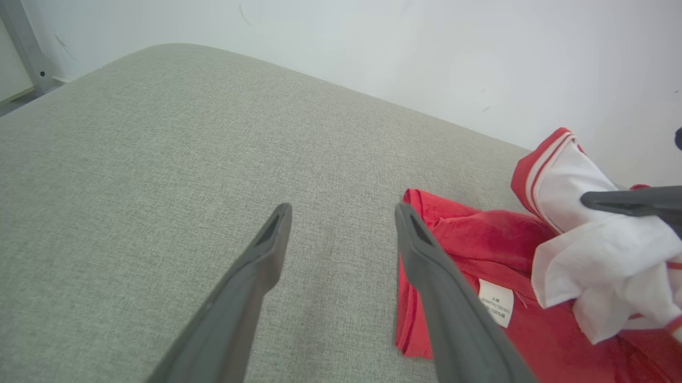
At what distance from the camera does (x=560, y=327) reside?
183mm

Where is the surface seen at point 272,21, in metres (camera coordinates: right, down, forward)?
(-0.133, -0.330, 0.517)

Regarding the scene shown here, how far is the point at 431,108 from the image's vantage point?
0.601m

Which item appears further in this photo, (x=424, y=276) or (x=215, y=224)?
(x=215, y=224)

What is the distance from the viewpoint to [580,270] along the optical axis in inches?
5.89

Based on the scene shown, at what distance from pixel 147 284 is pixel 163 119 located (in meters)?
0.162

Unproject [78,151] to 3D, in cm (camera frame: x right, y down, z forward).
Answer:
(-20.6, -2.6, 19.7)

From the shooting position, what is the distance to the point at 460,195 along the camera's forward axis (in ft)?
0.886

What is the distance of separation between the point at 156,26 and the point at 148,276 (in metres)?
0.617

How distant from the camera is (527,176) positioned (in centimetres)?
18.6

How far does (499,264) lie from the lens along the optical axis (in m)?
0.204

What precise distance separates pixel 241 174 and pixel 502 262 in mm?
225

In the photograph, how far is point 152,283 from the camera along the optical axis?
150 millimetres

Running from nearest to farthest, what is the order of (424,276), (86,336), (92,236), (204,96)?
(424,276) → (86,336) → (92,236) → (204,96)

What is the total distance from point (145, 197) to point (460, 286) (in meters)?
0.207

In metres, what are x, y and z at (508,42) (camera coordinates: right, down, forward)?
(0.338, -0.282, 0.500)

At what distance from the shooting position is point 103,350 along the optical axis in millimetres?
124

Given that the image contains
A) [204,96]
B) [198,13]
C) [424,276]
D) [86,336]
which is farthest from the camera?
[198,13]

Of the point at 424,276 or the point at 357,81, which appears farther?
the point at 357,81

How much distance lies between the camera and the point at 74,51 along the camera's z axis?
583 mm

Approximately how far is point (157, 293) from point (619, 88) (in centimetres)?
86.0

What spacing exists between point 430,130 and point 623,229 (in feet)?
0.864
